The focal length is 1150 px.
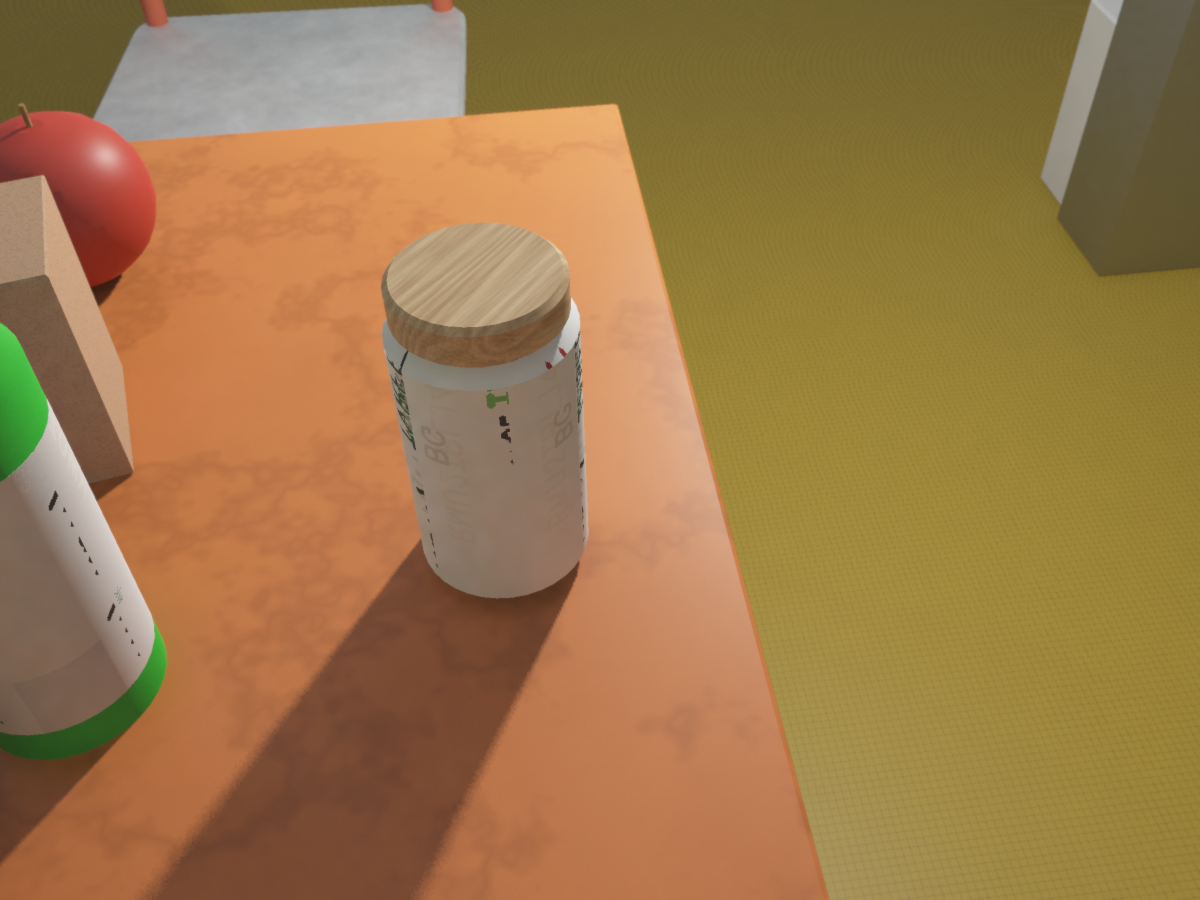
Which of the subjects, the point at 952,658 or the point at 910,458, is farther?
the point at 910,458

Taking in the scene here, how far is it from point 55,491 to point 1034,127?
2.210 metres

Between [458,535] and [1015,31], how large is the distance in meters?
2.487

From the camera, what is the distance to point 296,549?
428 mm

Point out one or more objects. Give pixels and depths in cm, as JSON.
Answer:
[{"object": "jar", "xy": [489, 405], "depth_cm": 33.9}]

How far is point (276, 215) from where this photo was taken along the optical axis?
0.588 metres

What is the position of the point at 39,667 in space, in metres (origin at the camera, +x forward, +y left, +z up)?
(0.338, 0.164, -0.064)

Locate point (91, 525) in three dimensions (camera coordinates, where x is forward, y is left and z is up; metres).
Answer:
(0.337, 0.149, -0.022)

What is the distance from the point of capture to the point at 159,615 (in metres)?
0.408

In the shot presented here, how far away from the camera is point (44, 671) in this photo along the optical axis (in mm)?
339

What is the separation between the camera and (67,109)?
2.322 metres

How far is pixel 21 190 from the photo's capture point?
429 mm

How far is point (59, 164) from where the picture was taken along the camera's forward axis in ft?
1.623

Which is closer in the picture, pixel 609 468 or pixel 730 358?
pixel 609 468

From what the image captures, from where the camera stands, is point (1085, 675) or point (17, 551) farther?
point (1085, 675)

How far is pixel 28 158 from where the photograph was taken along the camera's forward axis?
0.493 m

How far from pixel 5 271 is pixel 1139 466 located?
4.897ft

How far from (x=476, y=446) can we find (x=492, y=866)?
0.125 metres
